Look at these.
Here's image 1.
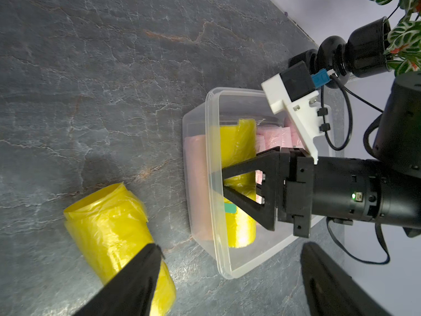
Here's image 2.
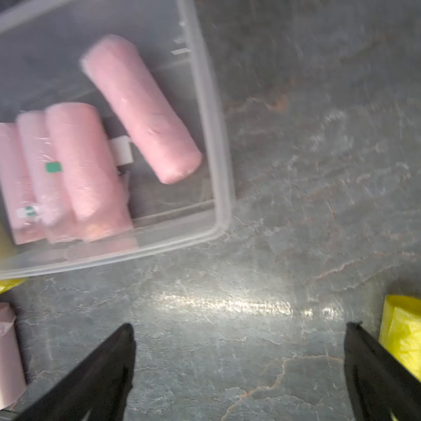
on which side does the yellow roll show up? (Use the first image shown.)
Left.
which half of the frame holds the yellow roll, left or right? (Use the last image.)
Right.
